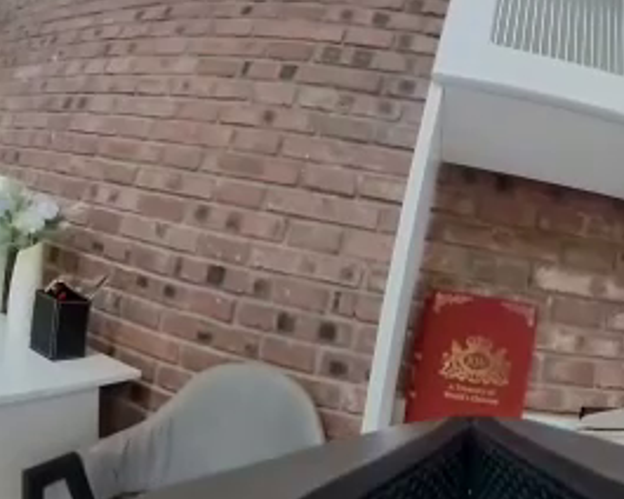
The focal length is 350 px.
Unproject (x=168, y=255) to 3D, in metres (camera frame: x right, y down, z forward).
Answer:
(-0.320, 0.013, 0.848)

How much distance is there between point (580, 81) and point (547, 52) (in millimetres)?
56

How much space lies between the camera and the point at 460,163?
592mm

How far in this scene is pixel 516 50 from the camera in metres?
0.34

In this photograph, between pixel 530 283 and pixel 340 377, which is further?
pixel 340 377

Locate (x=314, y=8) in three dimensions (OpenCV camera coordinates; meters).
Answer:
(-0.037, -0.597, 0.833)

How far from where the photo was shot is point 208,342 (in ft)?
2.58

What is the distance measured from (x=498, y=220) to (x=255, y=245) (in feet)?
1.62

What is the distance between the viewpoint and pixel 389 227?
2.258 feet

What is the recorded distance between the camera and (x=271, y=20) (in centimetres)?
86.7

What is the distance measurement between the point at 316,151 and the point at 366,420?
1.833ft

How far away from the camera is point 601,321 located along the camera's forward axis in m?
0.52

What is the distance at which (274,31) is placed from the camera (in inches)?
33.68

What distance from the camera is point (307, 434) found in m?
0.65

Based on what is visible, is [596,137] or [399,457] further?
[596,137]

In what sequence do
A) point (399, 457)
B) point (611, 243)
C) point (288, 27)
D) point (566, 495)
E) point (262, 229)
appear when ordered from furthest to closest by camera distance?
1. point (288, 27)
2. point (262, 229)
3. point (611, 243)
4. point (399, 457)
5. point (566, 495)

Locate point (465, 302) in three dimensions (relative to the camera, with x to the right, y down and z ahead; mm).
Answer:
(220, 81, 493)

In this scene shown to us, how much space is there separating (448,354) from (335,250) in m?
0.31

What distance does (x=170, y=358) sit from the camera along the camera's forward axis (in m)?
0.81

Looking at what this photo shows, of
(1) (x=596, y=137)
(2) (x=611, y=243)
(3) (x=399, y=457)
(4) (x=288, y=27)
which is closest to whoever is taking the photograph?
(3) (x=399, y=457)

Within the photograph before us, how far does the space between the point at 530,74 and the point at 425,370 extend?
1.438ft

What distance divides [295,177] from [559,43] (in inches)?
21.92

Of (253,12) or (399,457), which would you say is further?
(253,12)
